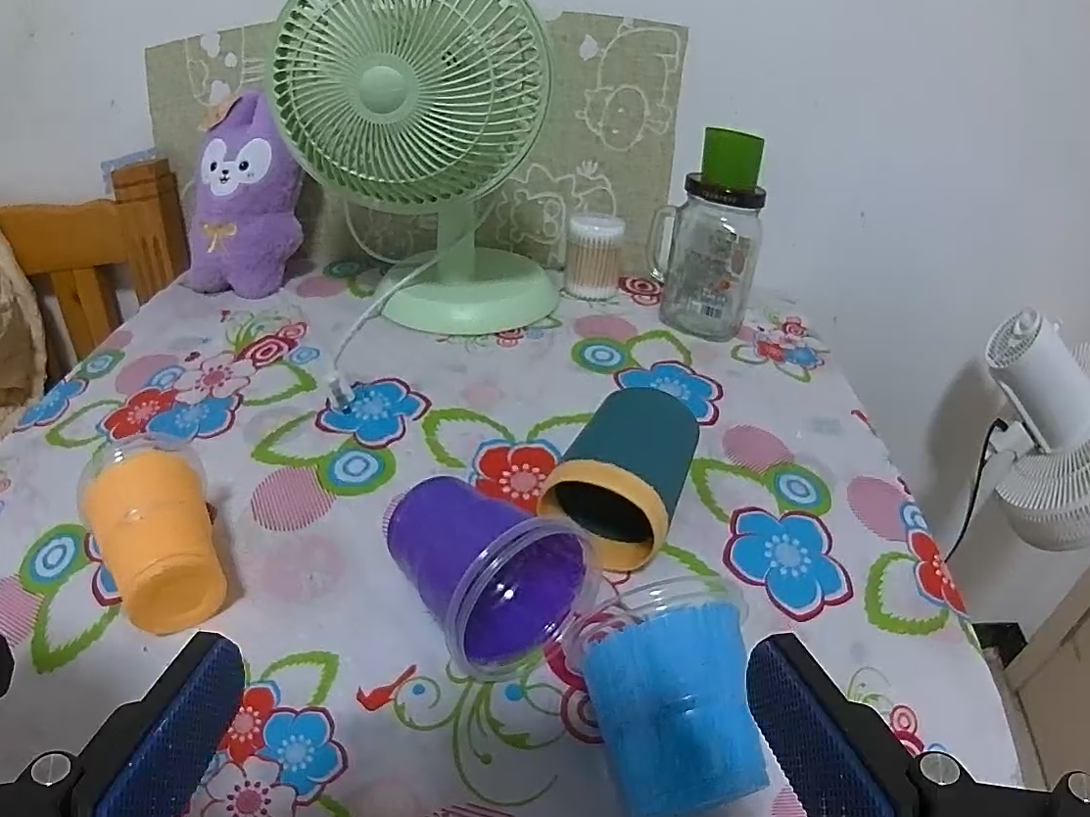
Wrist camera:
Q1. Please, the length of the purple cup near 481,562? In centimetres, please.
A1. 9.0 cm

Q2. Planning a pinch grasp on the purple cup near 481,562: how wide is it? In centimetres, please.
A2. 6.4 cm

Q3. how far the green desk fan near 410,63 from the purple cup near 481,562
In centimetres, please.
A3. 32.7 cm

